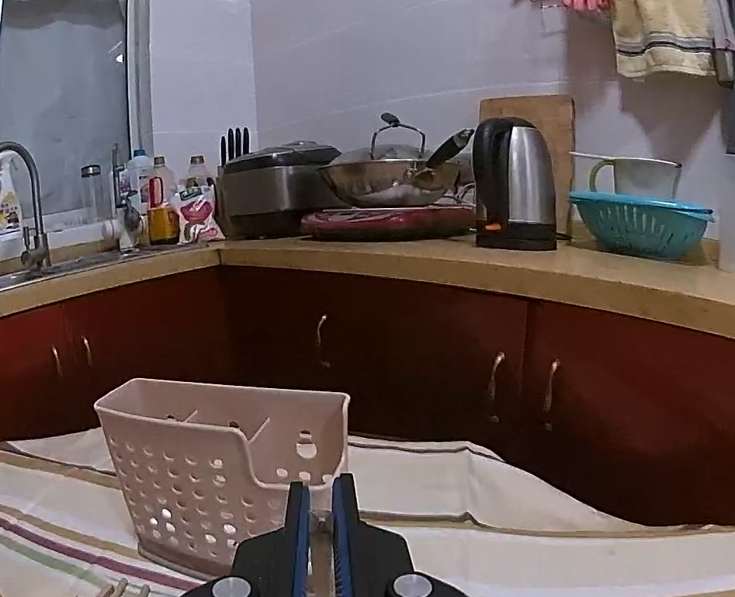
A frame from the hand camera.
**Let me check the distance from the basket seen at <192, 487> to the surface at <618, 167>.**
893 mm

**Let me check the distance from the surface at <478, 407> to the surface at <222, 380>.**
655 mm

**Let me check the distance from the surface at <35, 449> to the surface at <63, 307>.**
342 mm

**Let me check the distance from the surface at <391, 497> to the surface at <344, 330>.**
427 mm

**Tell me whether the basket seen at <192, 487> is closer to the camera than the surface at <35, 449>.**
yes

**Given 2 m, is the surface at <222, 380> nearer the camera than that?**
yes

